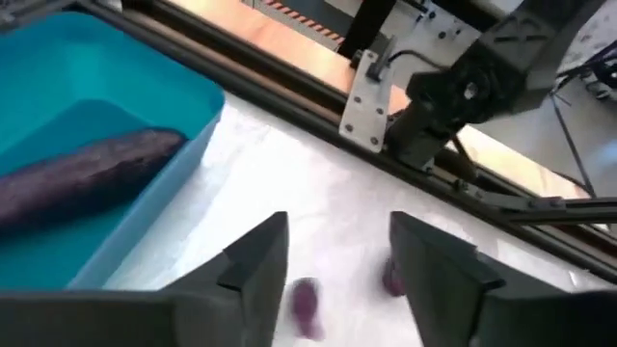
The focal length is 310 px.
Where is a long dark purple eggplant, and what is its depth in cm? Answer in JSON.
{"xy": [92, 178], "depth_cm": 18.4}
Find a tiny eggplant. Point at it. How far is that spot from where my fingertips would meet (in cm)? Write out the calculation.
Where the fingertips would meet: pixel (340, 231), depth: about 11.0 cm
Tiny eggplant: pixel (306, 304), depth: about 22.0 cm
Forward = object depth - fingertip depth = 22.0 - 11.0 = 11.0 cm
Right of the fingertips: about -1.4 cm
Down from the fingertips: about 7.0 cm
Total distance = sqrt(forward^2 + right^2 + down^2) = sqrt(11.0^2 + (-1.4)^2 + 7.0^2) = 13.1 cm
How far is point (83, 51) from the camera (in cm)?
22.7
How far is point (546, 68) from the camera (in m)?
0.224
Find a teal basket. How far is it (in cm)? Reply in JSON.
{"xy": [107, 107], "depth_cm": 25.0}
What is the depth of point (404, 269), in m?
0.097
